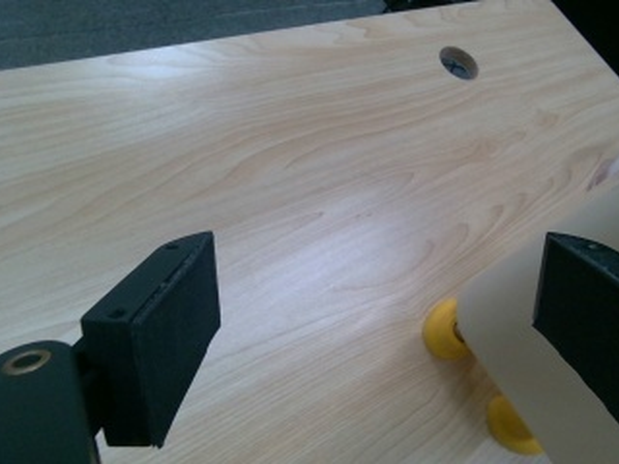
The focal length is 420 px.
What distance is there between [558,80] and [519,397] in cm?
43.9

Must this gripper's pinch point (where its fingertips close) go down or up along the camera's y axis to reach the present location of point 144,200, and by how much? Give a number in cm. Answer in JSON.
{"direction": "up", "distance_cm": 2.9}

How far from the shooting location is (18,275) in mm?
257

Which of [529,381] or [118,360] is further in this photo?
[529,381]

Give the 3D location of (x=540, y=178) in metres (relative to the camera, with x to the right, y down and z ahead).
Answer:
(0.234, -0.054, 0.408)

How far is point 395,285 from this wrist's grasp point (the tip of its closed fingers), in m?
0.210

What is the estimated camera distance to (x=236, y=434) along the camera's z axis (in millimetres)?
247

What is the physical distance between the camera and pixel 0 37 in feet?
3.391

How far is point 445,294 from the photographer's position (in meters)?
0.322

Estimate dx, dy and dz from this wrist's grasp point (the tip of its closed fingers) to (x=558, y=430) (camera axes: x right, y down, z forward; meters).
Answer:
(0.104, 0.090, 0.084)

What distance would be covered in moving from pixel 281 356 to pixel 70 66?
26.7 cm

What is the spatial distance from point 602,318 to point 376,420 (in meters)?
0.222

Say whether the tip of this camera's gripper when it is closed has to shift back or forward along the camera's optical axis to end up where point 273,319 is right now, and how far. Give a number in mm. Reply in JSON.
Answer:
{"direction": "forward", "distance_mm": 169}

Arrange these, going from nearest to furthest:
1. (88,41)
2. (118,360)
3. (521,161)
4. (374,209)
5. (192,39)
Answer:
(118,360) < (374,209) < (521,161) < (88,41) < (192,39)

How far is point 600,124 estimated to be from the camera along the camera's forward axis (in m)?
0.477

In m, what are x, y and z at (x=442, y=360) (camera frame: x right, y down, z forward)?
(0.096, 0.093, 0.297)

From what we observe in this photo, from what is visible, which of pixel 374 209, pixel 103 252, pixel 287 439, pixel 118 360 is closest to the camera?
pixel 118 360

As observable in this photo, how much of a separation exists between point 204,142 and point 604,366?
30.3 centimetres

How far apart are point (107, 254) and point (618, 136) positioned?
55.3cm

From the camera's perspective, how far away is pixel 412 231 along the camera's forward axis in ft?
1.115

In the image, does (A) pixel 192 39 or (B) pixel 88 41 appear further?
(A) pixel 192 39

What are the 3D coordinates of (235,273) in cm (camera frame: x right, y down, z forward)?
(-5.0, 2.8, 28.9)

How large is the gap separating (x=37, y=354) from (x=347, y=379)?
0.232 metres

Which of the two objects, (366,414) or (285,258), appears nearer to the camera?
(366,414)

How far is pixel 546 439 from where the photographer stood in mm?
205

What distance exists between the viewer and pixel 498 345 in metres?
0.211

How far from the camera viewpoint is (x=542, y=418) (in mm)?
203
